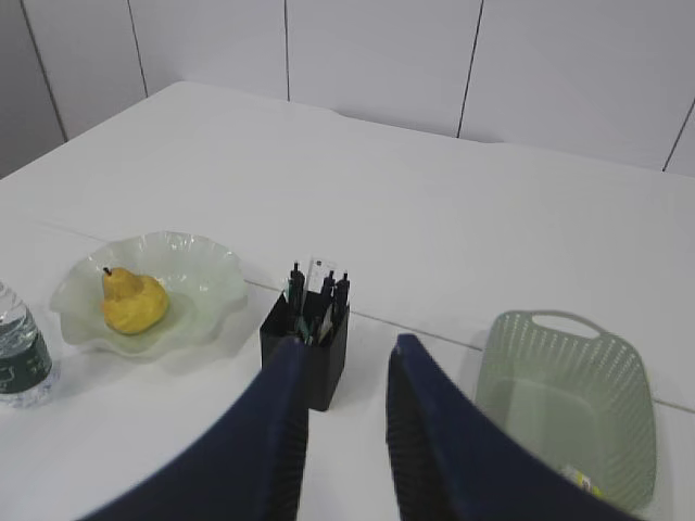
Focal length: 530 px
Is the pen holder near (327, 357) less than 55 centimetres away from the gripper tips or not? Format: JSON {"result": true}
